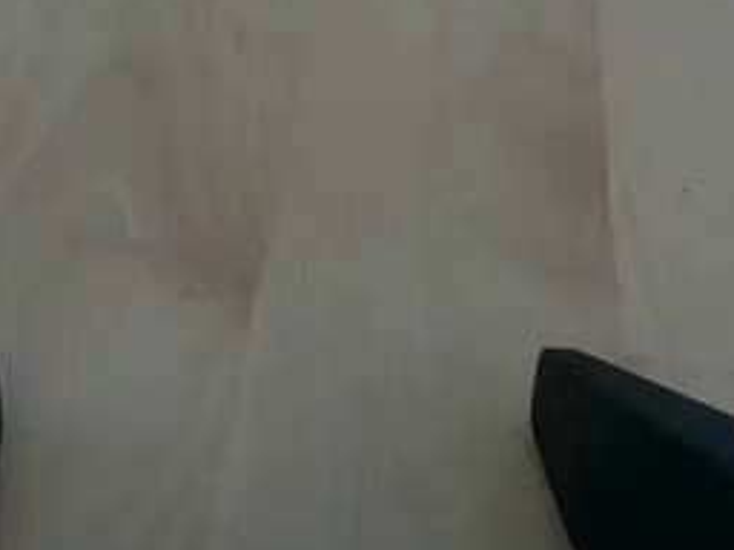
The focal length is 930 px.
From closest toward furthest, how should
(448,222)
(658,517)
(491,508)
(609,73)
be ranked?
(658,517) → (491,508) → (448,222) → (609,73)

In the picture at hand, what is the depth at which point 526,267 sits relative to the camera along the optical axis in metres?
0.133

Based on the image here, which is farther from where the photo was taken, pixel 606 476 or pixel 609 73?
pixel 609 73

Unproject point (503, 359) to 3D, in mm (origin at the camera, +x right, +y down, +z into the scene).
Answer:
(17, 11, 124)

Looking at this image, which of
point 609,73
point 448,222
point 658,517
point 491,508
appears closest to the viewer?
point 658,517

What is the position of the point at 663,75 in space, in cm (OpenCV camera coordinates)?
(4.7, -3.3, 16.1)

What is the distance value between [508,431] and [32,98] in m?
0.084

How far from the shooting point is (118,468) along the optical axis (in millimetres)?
106

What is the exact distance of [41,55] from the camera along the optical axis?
142 mm

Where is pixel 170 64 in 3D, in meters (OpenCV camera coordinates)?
(-0.031, -0.034, 0.145)

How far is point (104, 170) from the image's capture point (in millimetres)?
131

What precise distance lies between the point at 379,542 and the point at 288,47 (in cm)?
8.2

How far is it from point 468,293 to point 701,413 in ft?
0.135

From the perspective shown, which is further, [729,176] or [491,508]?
[729,176]

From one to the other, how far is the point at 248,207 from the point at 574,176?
0.161ft

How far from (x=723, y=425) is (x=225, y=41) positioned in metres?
0.095

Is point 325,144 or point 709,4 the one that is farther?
point 709,4

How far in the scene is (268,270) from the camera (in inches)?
4.94

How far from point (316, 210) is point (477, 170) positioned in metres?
0.026

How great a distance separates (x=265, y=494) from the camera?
10.8 cm

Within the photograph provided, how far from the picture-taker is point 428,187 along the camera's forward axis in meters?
0.139

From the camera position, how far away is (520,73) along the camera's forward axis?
156 millimetres

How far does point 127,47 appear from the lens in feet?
0.479
